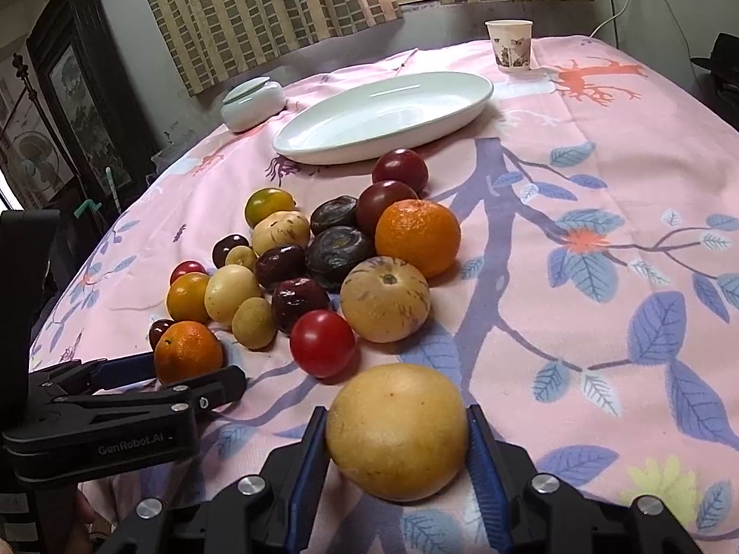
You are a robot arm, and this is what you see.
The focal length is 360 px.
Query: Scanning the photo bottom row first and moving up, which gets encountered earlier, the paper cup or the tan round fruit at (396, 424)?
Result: the tan round fruit
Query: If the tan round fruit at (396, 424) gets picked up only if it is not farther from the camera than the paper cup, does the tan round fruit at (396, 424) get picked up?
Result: yes
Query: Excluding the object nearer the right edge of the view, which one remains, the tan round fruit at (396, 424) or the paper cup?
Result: the tan round fruit
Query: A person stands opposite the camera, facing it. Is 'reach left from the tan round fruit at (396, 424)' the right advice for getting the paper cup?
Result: yes
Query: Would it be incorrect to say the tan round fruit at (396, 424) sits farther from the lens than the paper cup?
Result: yes
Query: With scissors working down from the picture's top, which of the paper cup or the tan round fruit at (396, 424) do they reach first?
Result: the paper cup
